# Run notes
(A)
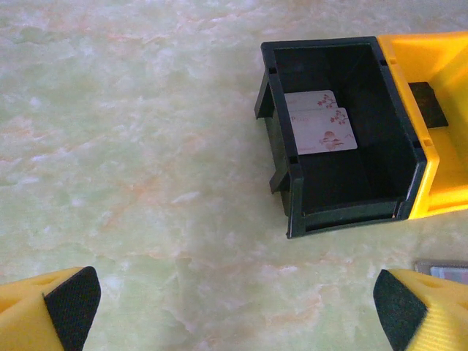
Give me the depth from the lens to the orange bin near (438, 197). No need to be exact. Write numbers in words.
Twenty-seven centimetres
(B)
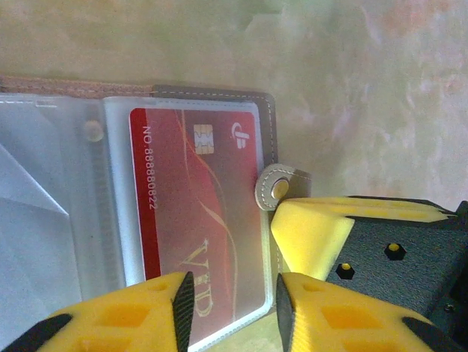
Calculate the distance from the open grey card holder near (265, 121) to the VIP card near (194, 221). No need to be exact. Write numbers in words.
Six centimetres
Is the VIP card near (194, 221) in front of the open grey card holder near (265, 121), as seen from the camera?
Yes
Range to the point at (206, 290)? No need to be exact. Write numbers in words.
Eleven centimetres
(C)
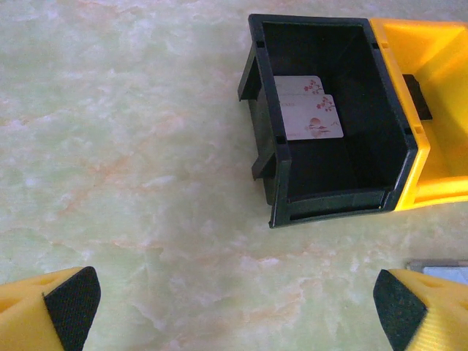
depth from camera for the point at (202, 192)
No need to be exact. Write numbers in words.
Twenty-seven centimetres
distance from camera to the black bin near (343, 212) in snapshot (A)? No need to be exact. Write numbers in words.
Twenty-six centimetres
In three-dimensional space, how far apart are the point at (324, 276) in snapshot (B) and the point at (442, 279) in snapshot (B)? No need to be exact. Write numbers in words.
Four centimetres
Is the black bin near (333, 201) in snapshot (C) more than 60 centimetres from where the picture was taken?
No
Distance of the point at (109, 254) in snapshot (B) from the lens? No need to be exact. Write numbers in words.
Nine centimetres
